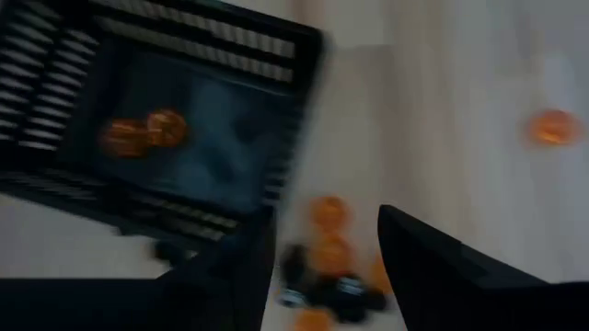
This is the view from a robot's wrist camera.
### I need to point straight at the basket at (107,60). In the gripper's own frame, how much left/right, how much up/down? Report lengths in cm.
Left 13.1 cm and up 5.3 cm.

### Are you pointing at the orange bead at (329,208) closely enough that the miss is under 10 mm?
No.

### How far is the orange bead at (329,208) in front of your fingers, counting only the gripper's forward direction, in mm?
Approximately 64 mm.

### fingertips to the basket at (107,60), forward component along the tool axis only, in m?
Approximately 0.103 m.

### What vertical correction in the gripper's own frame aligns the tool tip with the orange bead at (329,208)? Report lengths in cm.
Down 3.0 cm.

